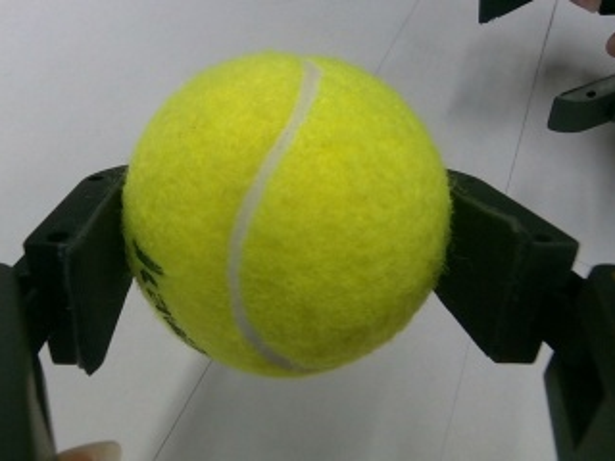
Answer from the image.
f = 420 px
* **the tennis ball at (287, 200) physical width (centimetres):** 5.4
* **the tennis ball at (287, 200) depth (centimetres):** 5.7
